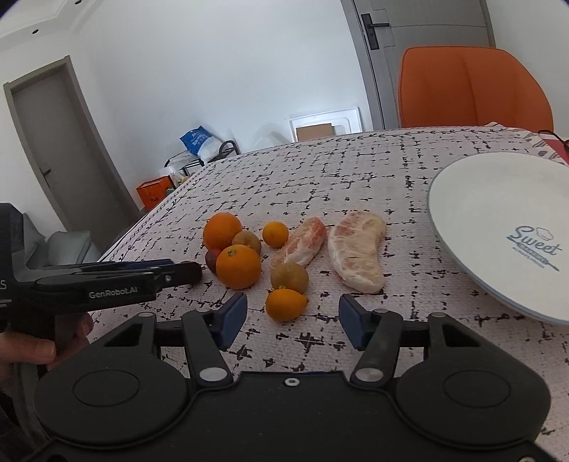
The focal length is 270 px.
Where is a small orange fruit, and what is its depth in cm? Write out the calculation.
Pixel: (238, 265)
Edges: (216, 267), (261, 267)
Size in the image = 261 - 216 = 45 px
Real size ≈ 3.7 cm
Depth = focal length * real size / size in the image = 270 * 3.7 / 45 = 22.2 cm
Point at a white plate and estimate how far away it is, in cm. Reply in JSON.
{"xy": [498, 209], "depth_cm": 18.4}
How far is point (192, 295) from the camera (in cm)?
23.0
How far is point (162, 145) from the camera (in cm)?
207.9
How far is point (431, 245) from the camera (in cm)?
19.2
